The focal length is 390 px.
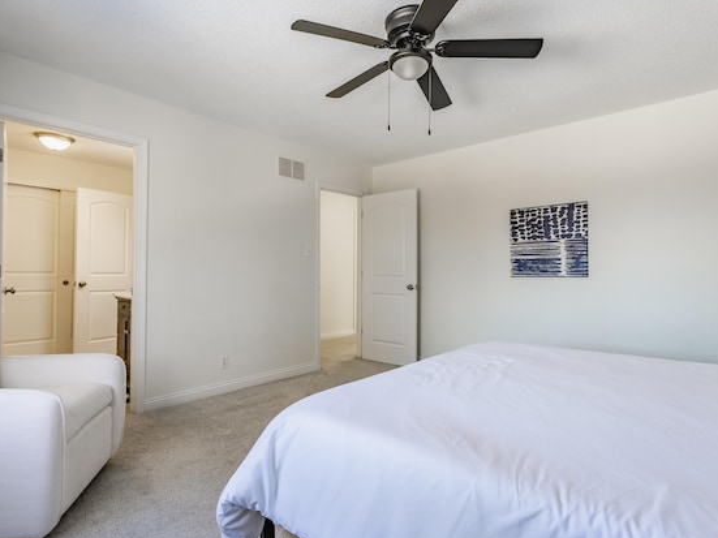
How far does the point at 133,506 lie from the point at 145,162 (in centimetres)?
232

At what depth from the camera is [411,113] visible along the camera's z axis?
326 cm

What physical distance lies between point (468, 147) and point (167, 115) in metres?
2.88

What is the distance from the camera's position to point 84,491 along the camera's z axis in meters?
1.86

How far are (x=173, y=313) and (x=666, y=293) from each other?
12.7 ft

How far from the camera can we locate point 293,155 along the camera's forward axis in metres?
4.03

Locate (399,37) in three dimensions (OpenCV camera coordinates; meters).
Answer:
(0.19, -1.10, 1.85)

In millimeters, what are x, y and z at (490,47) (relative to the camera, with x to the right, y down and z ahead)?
(599, -1012, 1799)

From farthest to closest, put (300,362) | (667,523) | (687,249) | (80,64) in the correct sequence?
(300,362)
(687,249)
(80,64)
(667,523)

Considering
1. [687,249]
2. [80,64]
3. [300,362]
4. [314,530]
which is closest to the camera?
[314,530]

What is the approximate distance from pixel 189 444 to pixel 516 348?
208 centimetres

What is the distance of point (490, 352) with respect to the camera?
2.26m

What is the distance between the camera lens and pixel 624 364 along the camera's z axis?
1.97m

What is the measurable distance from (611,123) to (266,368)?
374 centimetres

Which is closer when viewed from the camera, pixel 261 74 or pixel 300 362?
pixel 261 74

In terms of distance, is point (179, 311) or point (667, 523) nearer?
point (667, 523)

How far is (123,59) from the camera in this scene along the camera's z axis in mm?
2416

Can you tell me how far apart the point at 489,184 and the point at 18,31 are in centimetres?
374

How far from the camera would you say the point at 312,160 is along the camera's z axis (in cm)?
422

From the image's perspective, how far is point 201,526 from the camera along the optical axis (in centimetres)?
164

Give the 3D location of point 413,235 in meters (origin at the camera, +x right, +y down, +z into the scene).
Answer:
(0.61, -0.38, 4.43)

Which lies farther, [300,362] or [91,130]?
[300,362]

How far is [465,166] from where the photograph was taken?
13.7 ft
